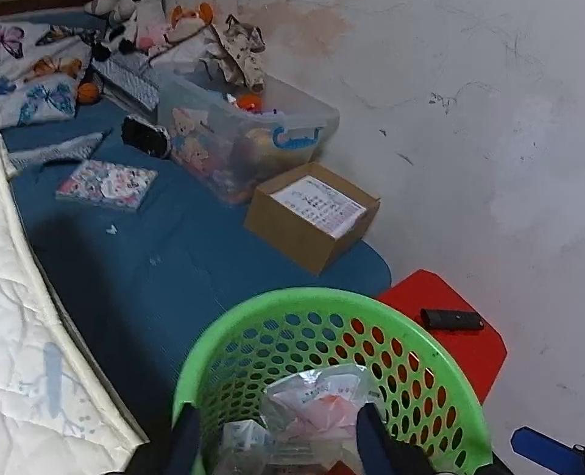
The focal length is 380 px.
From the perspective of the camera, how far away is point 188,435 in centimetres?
9.3

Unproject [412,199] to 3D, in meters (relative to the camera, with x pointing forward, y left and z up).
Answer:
(0.862, -0.282, 0.098)

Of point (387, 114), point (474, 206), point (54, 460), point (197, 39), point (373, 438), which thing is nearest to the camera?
point (373, 438)

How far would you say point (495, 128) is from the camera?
687 millimetres

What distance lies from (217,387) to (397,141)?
2.391ft

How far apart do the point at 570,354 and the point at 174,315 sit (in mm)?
836

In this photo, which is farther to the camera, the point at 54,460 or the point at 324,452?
the point at 324,452

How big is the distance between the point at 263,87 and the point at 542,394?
3.617ft

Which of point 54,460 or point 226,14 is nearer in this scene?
point 54,460

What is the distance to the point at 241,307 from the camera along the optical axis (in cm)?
29.4

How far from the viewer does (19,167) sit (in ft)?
2.54

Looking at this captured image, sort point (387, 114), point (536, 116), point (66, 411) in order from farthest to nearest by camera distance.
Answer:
point (387, 114)
point (536, 116)
point (66, 411)

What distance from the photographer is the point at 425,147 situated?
0.81 m

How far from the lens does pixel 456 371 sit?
1.045ft

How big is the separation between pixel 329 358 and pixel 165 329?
0.31m

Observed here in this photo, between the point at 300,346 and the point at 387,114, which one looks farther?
the point at 387,114

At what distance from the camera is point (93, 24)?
1.19 meters

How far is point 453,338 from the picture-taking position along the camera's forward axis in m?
0.63

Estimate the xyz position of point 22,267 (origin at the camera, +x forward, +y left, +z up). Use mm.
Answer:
(214, 188, -11)

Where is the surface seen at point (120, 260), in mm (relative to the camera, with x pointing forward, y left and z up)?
(649, 319, -32)

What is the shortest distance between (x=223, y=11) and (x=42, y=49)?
0.66 metres

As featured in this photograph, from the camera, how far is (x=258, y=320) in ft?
1.00

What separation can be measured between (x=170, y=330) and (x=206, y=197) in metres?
0.40
